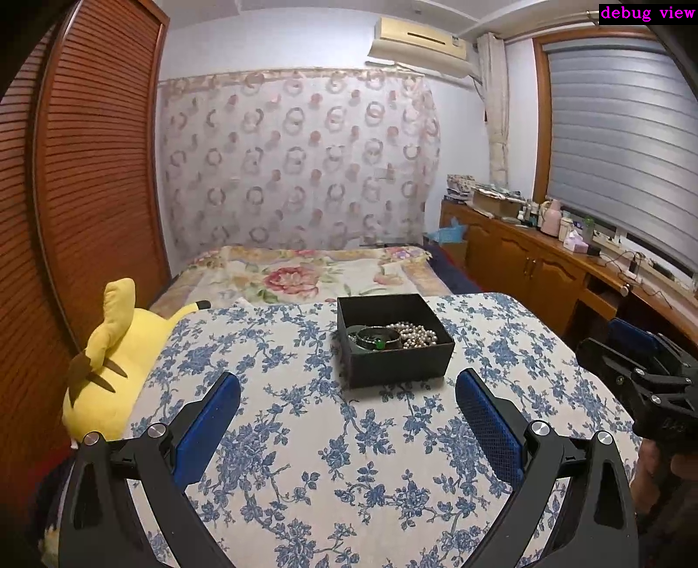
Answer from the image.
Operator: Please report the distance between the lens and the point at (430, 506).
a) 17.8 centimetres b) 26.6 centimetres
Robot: a
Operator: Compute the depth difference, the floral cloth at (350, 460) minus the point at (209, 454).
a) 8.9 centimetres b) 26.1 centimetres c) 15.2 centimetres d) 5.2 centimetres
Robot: c
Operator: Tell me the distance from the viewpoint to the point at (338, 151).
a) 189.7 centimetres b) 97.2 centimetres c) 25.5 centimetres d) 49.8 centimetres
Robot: a
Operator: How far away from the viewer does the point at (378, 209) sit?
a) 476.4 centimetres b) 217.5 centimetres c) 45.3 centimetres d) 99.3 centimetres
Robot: b
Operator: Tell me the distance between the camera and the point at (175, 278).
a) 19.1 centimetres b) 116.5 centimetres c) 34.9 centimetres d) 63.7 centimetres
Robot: b
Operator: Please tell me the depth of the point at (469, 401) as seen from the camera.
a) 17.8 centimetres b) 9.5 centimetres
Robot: b
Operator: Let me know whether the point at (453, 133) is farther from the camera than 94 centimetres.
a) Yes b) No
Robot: a
